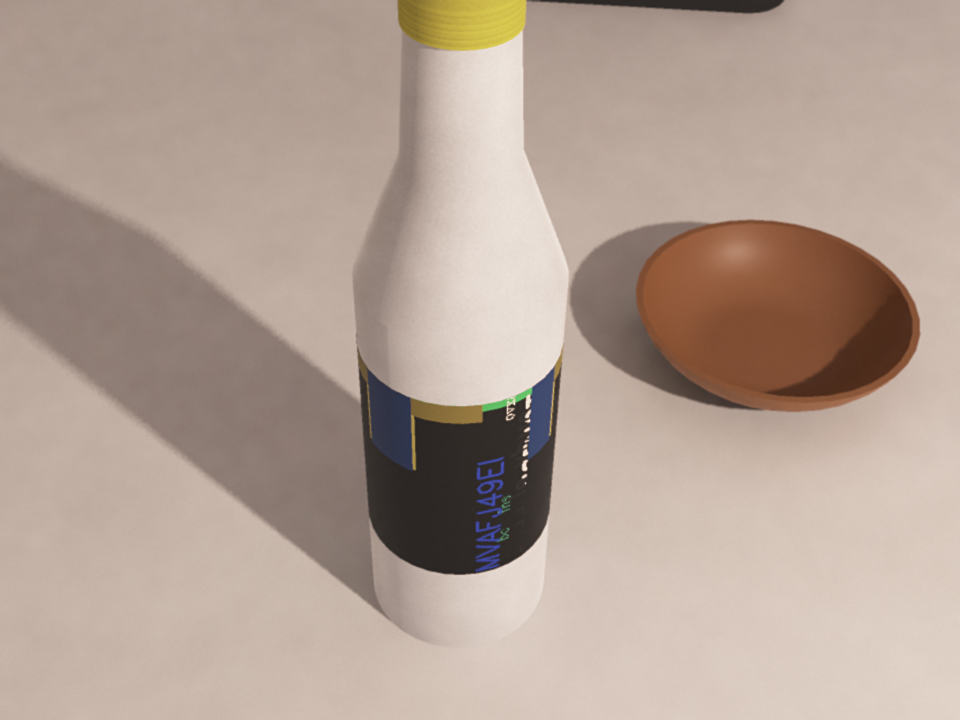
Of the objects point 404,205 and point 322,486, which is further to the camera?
point 322,486

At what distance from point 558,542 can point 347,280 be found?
172 mm

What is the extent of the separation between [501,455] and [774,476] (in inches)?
6.34

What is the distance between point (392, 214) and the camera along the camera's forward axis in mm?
317

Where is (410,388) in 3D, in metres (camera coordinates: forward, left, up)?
(0.337, 0.019, -0.008)

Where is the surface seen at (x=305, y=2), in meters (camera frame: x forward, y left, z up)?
(0.749, 0.105, 0.216)

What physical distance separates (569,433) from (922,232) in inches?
8.69

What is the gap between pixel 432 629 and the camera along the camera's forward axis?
0.411 m

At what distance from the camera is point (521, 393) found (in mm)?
342

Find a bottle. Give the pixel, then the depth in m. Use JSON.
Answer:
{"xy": [460, 336], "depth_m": 0.321}

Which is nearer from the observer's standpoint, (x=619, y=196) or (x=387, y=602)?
(x=387, y=602)

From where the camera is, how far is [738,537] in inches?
17.81

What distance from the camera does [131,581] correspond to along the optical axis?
0.434m

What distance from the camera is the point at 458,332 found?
0.321 metres

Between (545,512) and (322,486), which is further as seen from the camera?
(322,486)

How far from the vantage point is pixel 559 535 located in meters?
0.452

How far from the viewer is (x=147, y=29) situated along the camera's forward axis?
721 millimetres

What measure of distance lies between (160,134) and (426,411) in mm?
360
